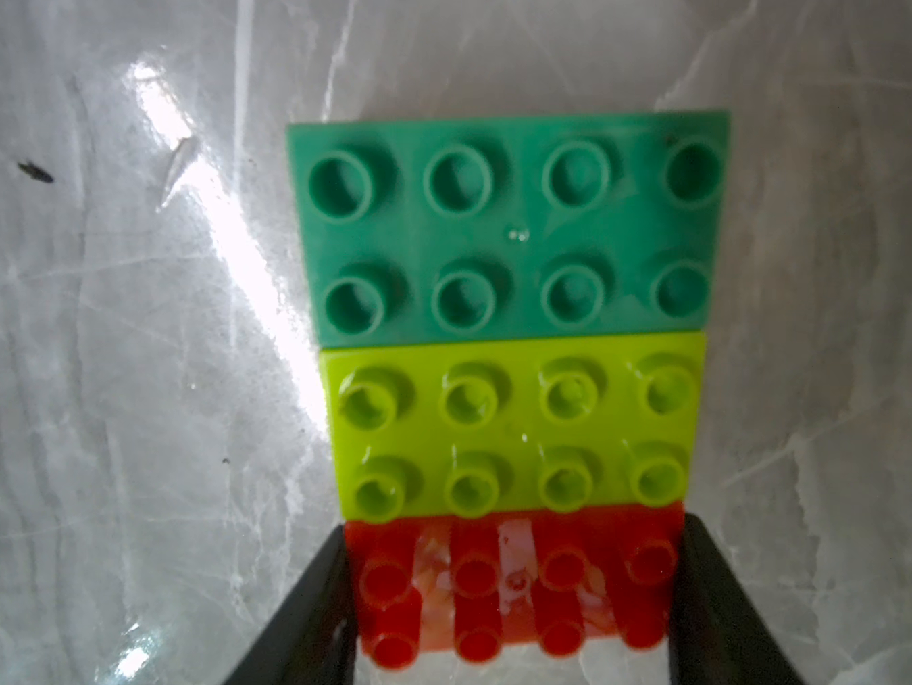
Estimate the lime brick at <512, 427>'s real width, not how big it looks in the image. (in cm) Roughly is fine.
I'd put it at 3 centimetres.

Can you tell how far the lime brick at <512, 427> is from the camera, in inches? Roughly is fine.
It's about 3 inches away.

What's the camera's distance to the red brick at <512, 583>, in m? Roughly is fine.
Close to 0.08 metres.

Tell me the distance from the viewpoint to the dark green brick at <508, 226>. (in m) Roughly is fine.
Looks like 0.06 metres.

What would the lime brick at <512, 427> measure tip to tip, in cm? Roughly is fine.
My estimate is 6 centimetres.

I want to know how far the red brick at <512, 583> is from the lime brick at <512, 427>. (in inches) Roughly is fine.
Just about 1 inch.

